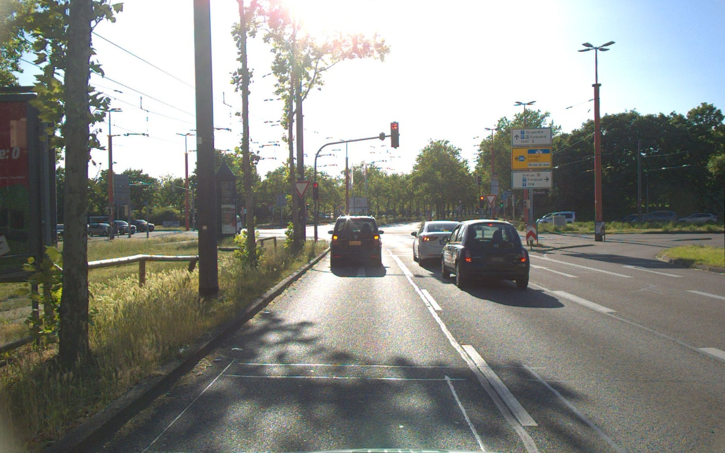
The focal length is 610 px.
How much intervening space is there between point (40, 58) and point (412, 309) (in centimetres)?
680

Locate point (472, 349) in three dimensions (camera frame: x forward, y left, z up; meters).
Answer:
(7.34, -1.25, -1.45)

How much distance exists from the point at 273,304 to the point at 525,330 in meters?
4.59

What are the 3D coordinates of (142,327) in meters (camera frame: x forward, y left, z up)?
(6.12, 2.27, -1.00)

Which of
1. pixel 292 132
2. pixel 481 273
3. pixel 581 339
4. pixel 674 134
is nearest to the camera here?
pixel 581 339

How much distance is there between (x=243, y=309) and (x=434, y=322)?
296 cm

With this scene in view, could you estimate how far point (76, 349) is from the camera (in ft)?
18.2

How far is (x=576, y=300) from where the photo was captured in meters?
11.8

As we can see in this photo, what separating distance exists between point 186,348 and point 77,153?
2.32m

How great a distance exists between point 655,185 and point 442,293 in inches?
2900

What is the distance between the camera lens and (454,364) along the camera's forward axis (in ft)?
21.9

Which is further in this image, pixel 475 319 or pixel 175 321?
pixel 475 319

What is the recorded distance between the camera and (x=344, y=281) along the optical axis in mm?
15173

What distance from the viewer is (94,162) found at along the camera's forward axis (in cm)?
564

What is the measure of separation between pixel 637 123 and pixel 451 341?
7807 cm

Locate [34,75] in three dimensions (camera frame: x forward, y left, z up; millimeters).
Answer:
(5343, 2928, 1228)

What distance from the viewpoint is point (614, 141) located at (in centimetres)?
7756

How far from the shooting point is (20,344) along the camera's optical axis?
591 centimetres

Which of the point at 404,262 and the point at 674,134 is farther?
the point at 674,134

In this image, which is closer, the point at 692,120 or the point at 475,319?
the point at 475,319

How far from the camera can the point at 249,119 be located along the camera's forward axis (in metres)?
15.2

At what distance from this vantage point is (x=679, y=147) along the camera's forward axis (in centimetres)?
7255

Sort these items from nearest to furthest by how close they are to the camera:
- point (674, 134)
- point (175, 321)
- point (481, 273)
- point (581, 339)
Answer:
point (175, 321)
point (581, 339)
point (481, 273)
point (674, 134)
